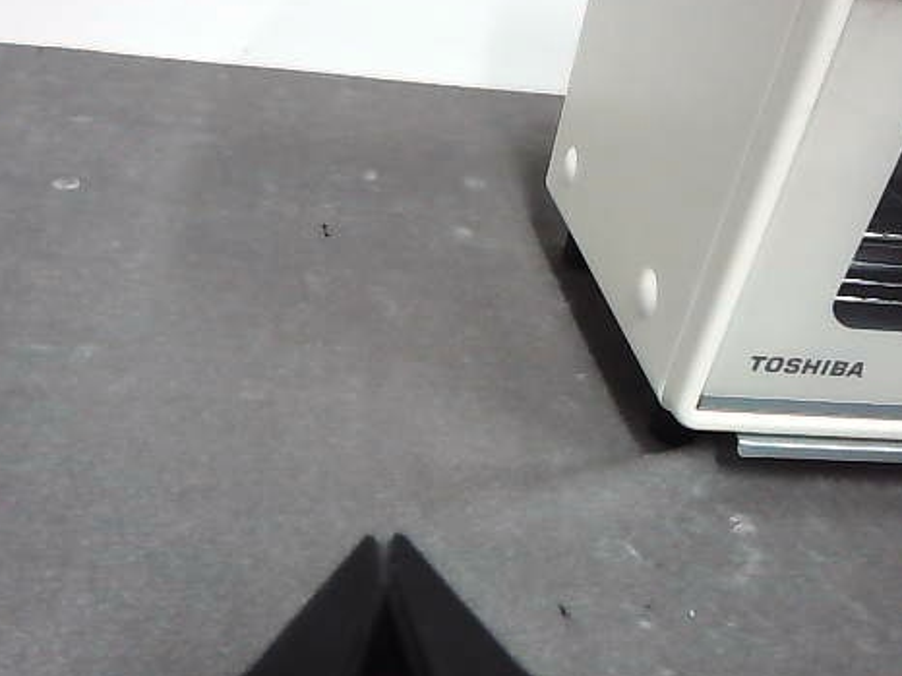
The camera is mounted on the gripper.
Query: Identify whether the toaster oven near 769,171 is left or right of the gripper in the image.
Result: Right
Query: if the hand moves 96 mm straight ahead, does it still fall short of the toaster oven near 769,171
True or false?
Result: True
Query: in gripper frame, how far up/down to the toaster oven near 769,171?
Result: Up by 29 mm
